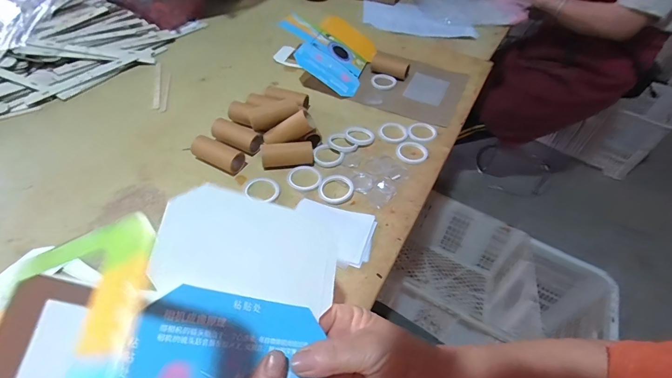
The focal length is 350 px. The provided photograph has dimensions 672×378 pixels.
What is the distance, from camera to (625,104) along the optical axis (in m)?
1.650

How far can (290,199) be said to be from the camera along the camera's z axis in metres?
0.459

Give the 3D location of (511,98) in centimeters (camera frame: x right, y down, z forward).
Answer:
(59.7, -30.7, 117.9)

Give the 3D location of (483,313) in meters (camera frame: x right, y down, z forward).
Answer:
(0.376, 0.315, 0.880)

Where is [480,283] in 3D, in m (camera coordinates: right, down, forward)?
(0.420, 0.274, 1.002)

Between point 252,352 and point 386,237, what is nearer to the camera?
point 252,352

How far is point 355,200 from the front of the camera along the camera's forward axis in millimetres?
470

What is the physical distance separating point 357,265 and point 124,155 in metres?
0.372

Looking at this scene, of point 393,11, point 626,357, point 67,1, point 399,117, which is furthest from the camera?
point 393,11

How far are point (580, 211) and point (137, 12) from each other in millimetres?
1859

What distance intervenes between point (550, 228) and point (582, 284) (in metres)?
0.691

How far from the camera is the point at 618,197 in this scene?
1.637m

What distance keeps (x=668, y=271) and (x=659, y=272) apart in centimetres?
4.9

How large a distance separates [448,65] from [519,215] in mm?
1140

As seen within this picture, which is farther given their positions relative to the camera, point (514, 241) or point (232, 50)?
point (514, 241)

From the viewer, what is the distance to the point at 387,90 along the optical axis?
665 mm

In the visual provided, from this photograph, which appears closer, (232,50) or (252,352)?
(252,352)

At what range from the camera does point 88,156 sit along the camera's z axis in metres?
0.494

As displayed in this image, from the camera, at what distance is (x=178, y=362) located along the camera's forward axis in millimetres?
189

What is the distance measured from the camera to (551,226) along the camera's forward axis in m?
1.586

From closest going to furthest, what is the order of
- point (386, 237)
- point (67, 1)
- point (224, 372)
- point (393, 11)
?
1. point (224, 372)
2. point (386, 237)
3. point (67, 1)
4. point (393, 11)

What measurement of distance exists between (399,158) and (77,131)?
48.9 centimetres

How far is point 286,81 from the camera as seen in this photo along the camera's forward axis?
667 millimetres
